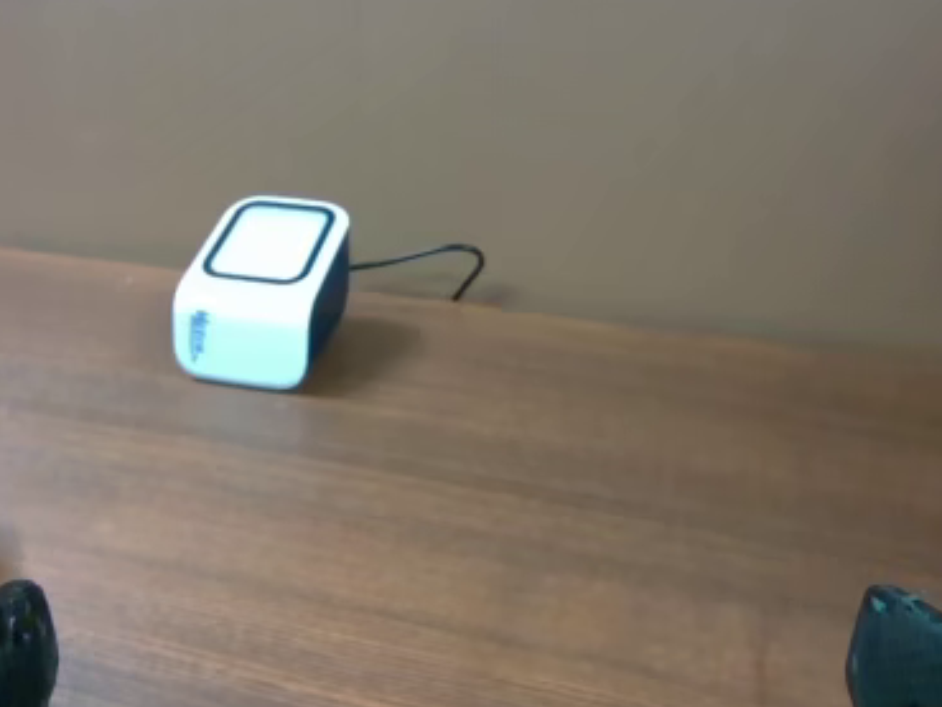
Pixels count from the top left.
Question: Under 0.7 m from my fingertips to the white barcode scanner? (Y/N)
Answer: Y.

